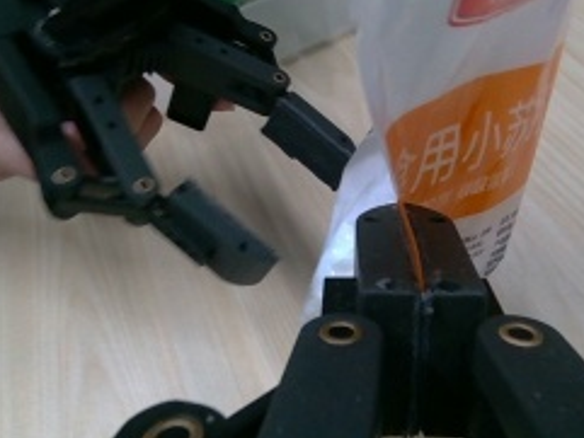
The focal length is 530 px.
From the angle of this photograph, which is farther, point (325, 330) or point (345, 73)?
point (345, 73)

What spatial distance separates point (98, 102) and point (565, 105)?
228 mm

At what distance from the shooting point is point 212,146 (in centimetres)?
31.7

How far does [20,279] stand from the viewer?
289 millimetres

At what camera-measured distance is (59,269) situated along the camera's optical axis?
287mm

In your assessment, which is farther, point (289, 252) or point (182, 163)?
point (182, 163)

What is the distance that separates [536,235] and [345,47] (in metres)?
0.187

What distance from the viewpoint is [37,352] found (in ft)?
0.847

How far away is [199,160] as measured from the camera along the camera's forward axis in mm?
312

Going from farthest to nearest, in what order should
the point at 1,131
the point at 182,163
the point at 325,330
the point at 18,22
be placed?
the point at 182,163, the point at 1,131, the point at 18,22, the point at 325,330

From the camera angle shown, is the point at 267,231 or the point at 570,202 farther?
the point at 267,231

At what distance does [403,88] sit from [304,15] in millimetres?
255

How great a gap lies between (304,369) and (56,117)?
5.63 inches

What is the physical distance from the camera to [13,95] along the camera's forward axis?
173 millimetres

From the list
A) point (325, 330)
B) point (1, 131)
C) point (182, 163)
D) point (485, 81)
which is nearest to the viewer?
point (325, 330)

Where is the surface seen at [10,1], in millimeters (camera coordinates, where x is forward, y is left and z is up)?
(179, 91, 71)

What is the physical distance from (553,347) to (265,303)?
0.185 metres

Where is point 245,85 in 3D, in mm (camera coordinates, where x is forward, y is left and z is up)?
(212, 18, 53)

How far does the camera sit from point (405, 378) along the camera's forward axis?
77mm

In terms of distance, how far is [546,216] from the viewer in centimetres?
23.0

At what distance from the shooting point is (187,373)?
0.756ft

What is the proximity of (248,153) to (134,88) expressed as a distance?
0.093 m

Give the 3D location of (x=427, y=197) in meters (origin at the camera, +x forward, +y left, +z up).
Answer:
(0.116, -0.031, 0.005)
